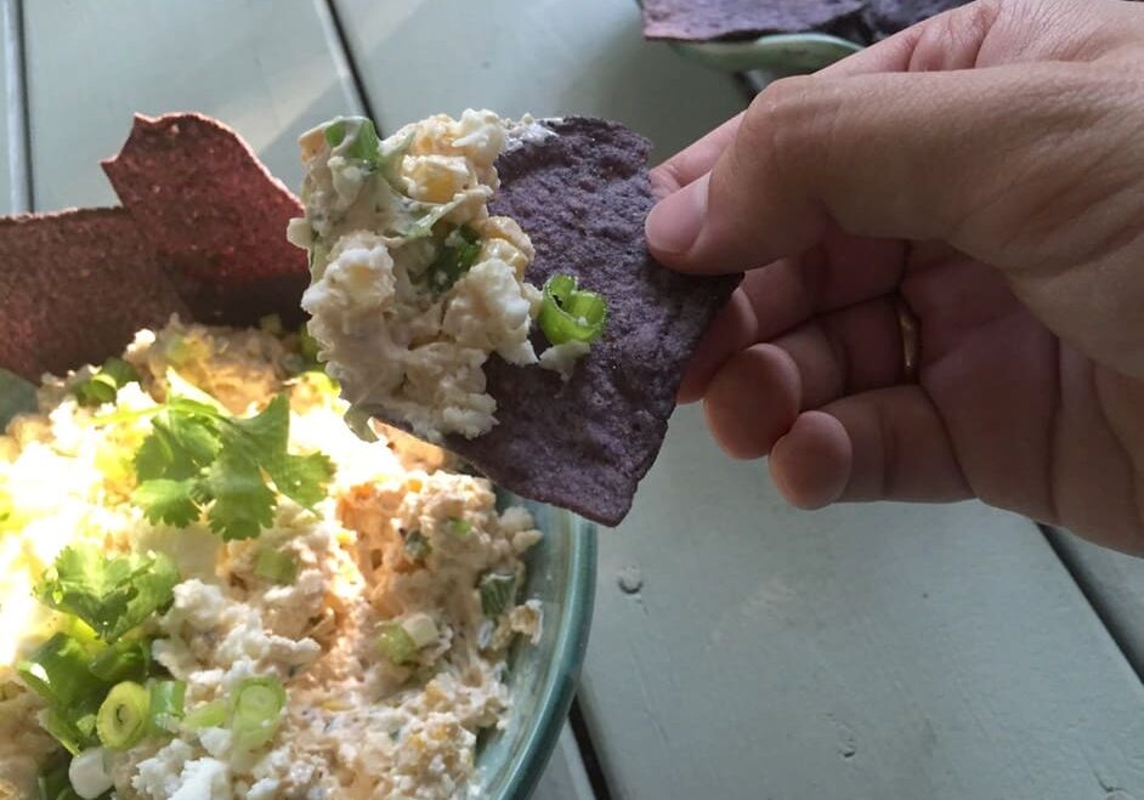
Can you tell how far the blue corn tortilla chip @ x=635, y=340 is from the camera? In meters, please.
approx. 0.228 meters

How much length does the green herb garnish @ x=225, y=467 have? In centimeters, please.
approx. 3.0 centimeters

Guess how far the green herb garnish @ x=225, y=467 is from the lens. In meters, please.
approx. 0.252 meters

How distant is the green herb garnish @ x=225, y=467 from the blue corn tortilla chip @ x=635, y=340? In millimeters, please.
approx. 69 millimeters

